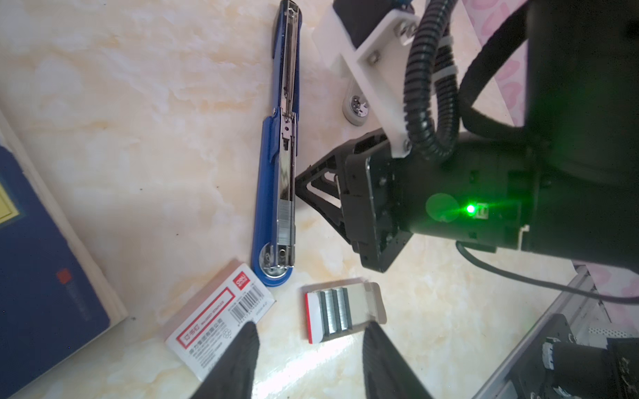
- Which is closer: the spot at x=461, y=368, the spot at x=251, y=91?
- The spot at x=251, y=91.
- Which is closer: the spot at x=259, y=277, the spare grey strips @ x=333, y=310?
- The spot at x=259, y=277.
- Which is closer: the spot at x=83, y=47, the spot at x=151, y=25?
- The spot at x=83, y=47.
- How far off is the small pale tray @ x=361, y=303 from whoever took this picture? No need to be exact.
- 0.24m.
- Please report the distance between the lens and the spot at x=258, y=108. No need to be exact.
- 0.24m.
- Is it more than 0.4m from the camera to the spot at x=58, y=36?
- No.
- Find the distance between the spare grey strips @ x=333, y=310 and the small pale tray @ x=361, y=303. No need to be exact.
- 0.03m.
